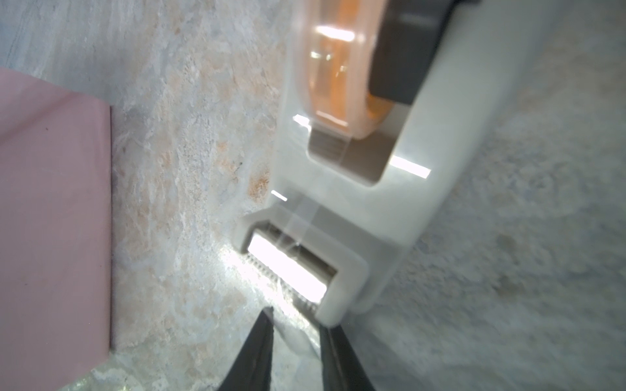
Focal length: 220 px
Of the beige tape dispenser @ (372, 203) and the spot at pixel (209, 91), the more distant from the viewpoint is the spot at pixel (209, 91).
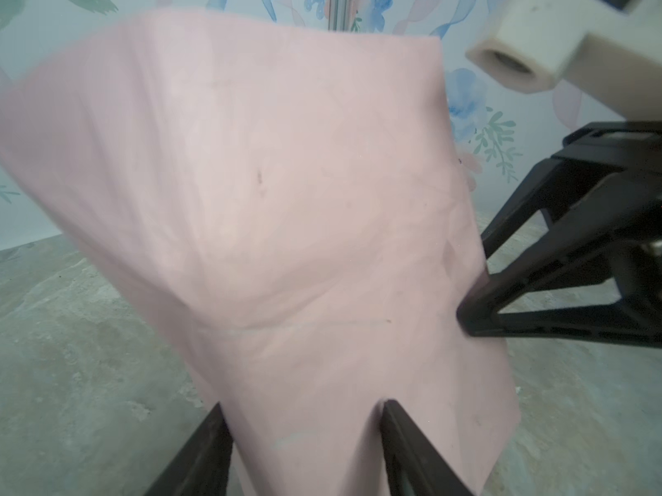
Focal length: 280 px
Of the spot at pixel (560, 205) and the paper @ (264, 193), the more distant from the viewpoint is the spot at pixel (560, 205).
